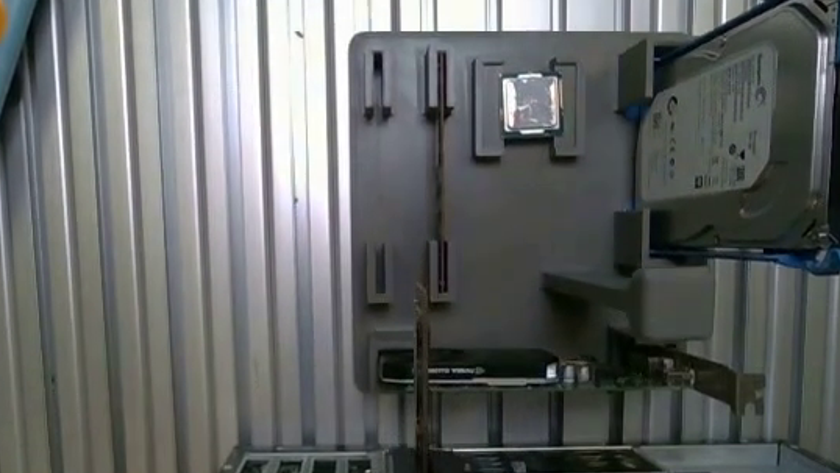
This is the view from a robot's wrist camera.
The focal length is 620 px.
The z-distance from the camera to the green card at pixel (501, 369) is 30.8 cm.
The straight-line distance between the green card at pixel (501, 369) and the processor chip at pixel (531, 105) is 15.6 cm.
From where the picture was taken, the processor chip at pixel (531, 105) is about 35.3 cm away.
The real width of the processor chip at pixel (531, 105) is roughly 3.5 cm.
